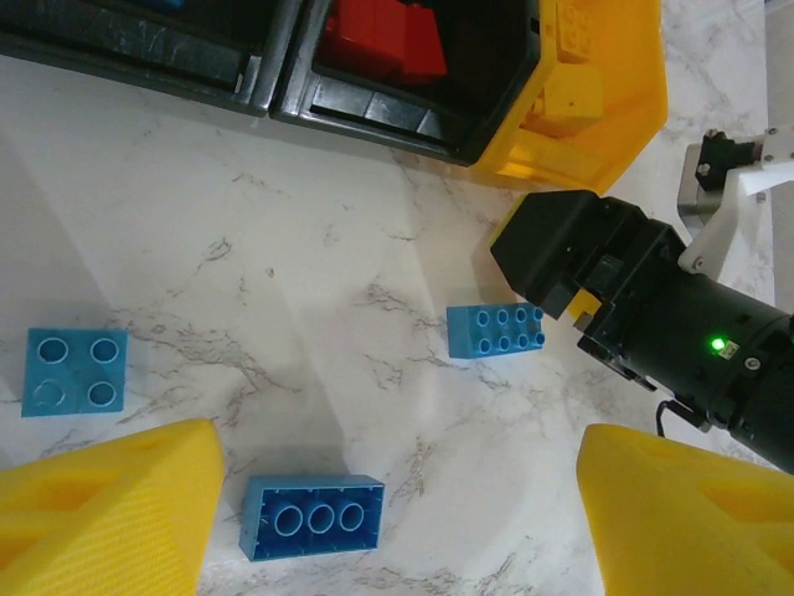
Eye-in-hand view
Prompt: If x were measured rightward from the left edge, which of the blue brick seen at (76, 366) and the image centre would have the higher x, the object or the centre?
Response: the centre

Prompt: Which way would you flick the long blue lego seen at (486, 329), left or right from the camera's view, to widen its gap to the blue brick seen at (76, 366)?
Response: right

